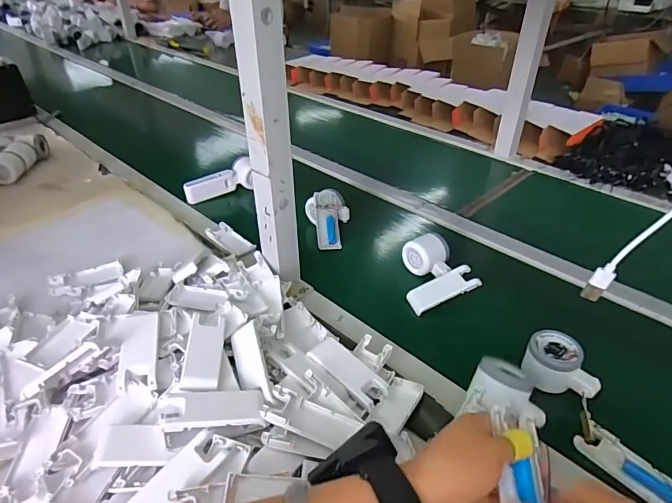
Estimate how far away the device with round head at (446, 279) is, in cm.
67.5
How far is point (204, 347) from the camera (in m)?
0.49
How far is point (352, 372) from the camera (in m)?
0.51
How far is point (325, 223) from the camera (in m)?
0.77
